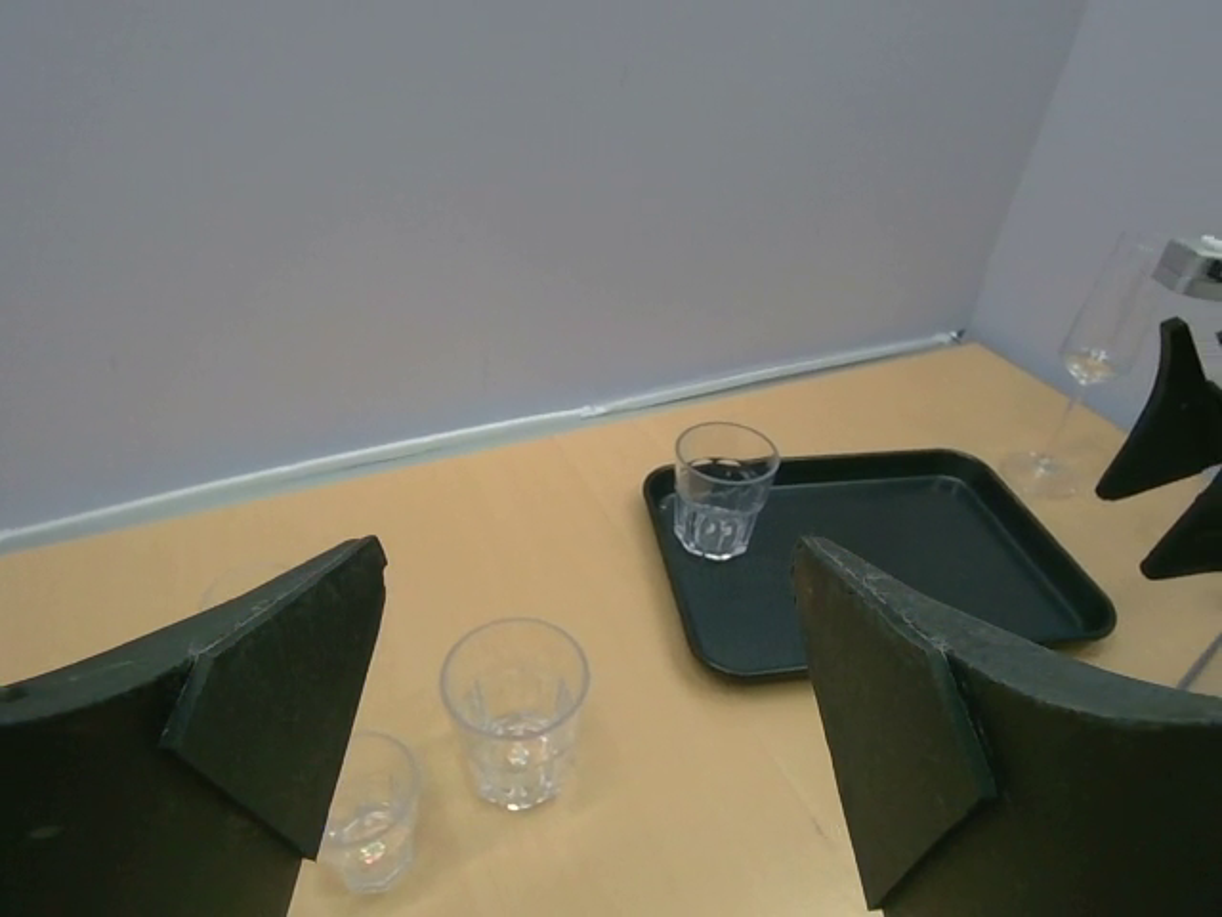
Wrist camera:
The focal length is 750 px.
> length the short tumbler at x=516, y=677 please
About 11.3 centimeters
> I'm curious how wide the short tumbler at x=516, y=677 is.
About 7.5 centimeters
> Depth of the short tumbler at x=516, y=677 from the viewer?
About 46.8 centimeters
